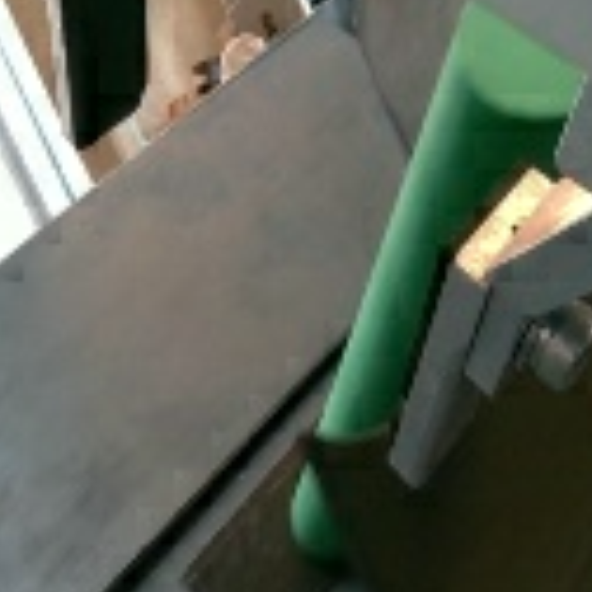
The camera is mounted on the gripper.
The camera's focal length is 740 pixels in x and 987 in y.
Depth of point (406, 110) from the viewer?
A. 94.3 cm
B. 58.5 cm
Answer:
B. 58.5 cm
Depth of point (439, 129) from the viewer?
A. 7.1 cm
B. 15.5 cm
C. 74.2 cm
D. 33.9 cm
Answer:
B. 15.5 cm
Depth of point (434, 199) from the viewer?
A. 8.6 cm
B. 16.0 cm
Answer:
B. 16.0 cm
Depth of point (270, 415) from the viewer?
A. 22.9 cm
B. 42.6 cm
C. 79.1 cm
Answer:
B. 42.6 cm
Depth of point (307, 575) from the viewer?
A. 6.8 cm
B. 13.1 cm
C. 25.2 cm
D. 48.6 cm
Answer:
C. 25.2 cm
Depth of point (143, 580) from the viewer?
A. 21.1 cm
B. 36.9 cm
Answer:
B. 36.9 cm
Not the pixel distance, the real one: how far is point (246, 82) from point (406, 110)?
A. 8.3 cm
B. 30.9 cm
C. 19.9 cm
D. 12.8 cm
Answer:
D. 12.8 cm
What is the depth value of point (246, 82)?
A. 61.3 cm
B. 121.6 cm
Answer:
A. 61.3 cm
